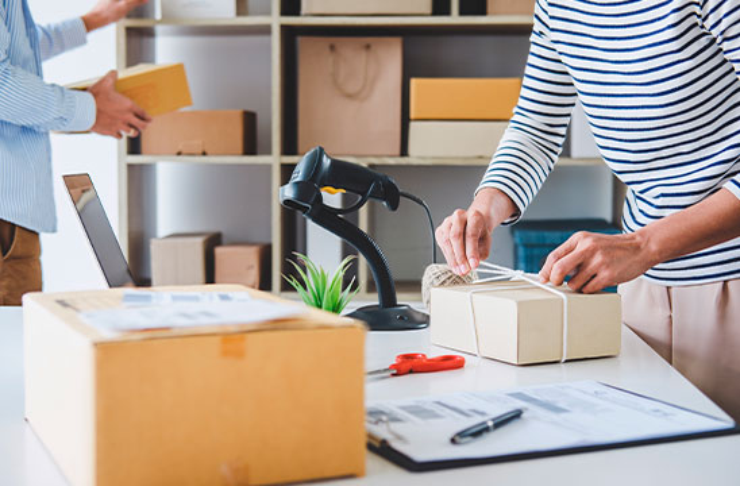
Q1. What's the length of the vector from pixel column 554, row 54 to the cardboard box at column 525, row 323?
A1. That's roughly 0.46 meters.

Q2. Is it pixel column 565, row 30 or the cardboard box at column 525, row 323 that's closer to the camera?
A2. I'd say the cardboard box at column 525, row 323.

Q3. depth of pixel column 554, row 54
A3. The depth is 1.67 meters.

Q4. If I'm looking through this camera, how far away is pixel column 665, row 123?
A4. About 1.55 meters from the camera.

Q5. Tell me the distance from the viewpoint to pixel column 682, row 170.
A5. Around 1.57 meters.

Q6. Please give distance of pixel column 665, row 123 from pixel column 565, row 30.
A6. Looks like 0.18 meters.

